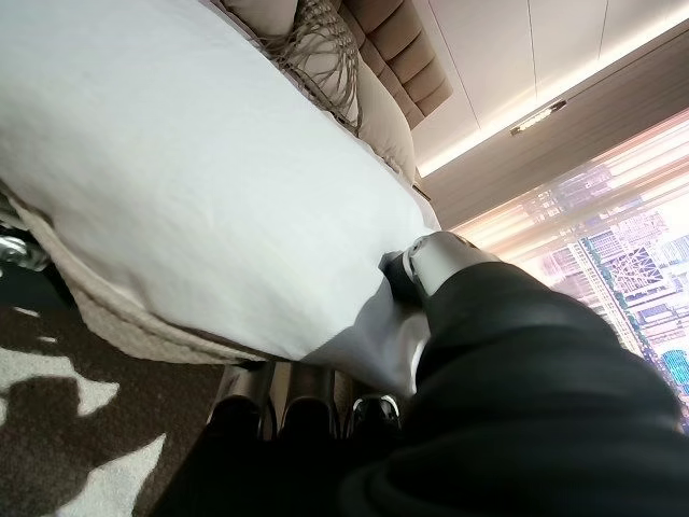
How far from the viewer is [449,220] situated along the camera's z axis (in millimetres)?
3108

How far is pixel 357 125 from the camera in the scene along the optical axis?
4.179 ft

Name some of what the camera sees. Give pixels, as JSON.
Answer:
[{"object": "fringed cushion", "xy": [313, 49]}, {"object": "white cloth", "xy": [163, 162]}]

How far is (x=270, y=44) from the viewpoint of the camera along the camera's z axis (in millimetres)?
951
